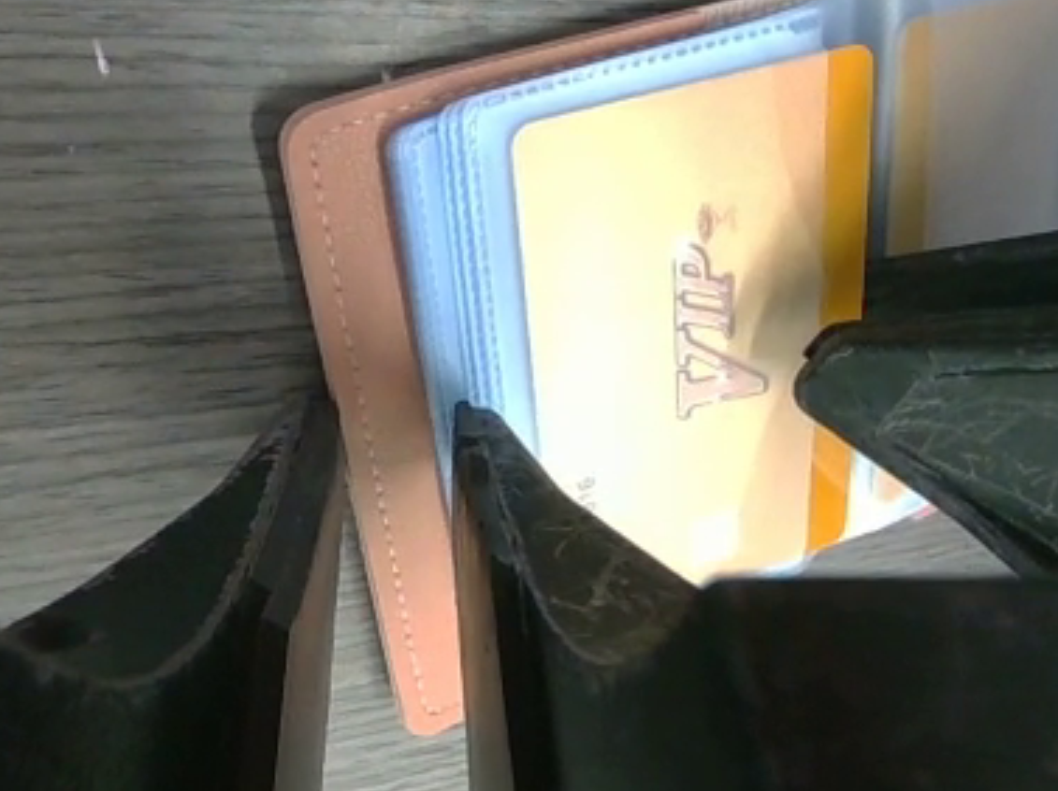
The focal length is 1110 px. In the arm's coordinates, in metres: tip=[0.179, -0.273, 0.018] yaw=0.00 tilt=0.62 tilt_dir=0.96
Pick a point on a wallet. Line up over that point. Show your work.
Wallet: at (1034, 46)
Going straight down, the gripper lands at: (383, 424)
Offset right in the picture ≈ 0.106 m
Offset up in the picture ≈ 0.046 m
Picture right, in the arm's axes = (cos(yaw), sin(yaw)) = (cos(0.00), sin(0.00)) = (1.000, 0.000)
Picture up, in the arm's axes = (-sin(yaw), cos(yaw)) = (0.000, 1.000)
Move = offset right × picture right + offset up × picture up = 0.106 × (1.000, 0.000) + 0.046 × (0.000, 1.000) = (0.106, 0.046) m
Target = tip + move = (0.179, -0.273) + (0.106, 0.046) = (0.285, -0.227) m
Distance to move = √(0.106² + 0.046²) = 0.116 m
Lined up to begin with (within 0.02 m)? 0.116 ≥ 0.02, so no
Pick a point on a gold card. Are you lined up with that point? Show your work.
Gold card: at (688, 214)
Going straight down, the gripper lands at: (383, 424)
Offset right in the picture ≈ 0.042 m
Offset up in the picture ≈ 0.027 m
Picture right, in the arm's axes = (cos(yaw), sin(yaw)) = (cos(0.00), sin(0.00)) = (1.000, 0.000)
Picture up, in the arm's axes = (-sin(yaw), cos(yaw)) = (0.000, 1.000)
Move = offset right × picture right + offset up × picture up = 0.042 × (1.000, 0.000) + 0.027 × (0.000, 1.000) = (0.042, 0.027) m
Target = tip + move = (0.179, -0.273) + (0.042, 0.027) = (0.221, -0.246) m
Distance to move = √(0.042² + 0.027²) = 0.050 m
Lined up (within 0.02 m)? 0.050 ≥ 0.02, so no
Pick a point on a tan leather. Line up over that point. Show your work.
Tan leather: at (335, 138)
Going straight down, the gripper lands at: (383, 424)
Offset right in the picture ≈ -0.006 m
Offset up in the picture ≈ 0.040 m
Picture right, in the arm's axes = (cos(yaw), sin(yaw)) = (cos(0.00), sin(0.00)) = (1.000, 0.000)
Picture up, in the arm's axes = (-sin(yaw), cos(yaw)) = (0.000, 1.000)
Move = offset right × picture right + offset up × picture up = -0.006 × (1.000, 0.000) + 0.040 × (0.000, 1.000) = (-0.006, 0.040) m
Target = tip + move = (0.179, -0.273) + (-0.006, 0.040) = (0.173, -0.233) m
Distance to move = √((-0.006)² + 0.040²) = 0.040 m
Lined up to begin with (within 0.02 m)? 0.040 ≥ 0.02, so no
